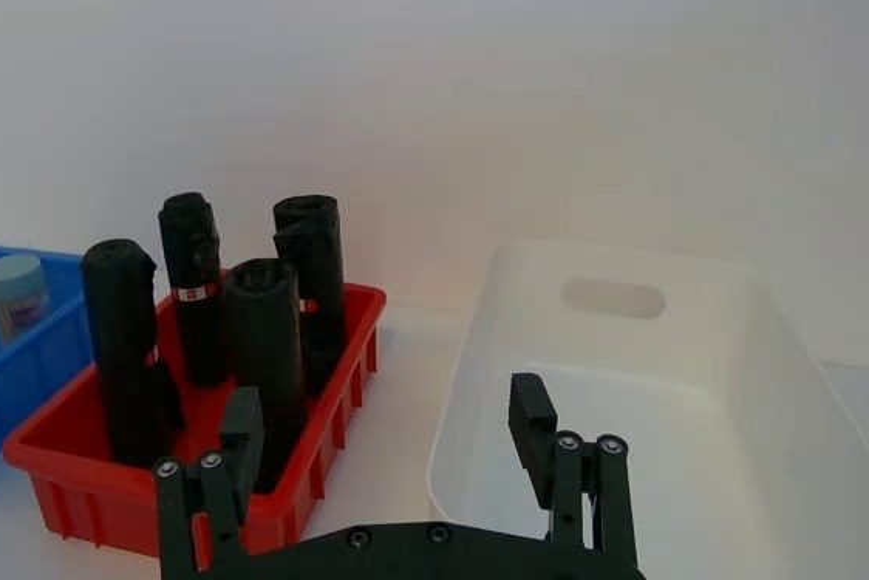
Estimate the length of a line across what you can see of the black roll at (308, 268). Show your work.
Physical size ~ 15.7 cm
Edges: (304, 197), (317, 395)
Size in the image = sqrt((317 - 304)**2 + (395 - 197)**2) = 198 px
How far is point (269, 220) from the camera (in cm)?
63.4
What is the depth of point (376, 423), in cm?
46.5
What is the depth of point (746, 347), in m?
0.431
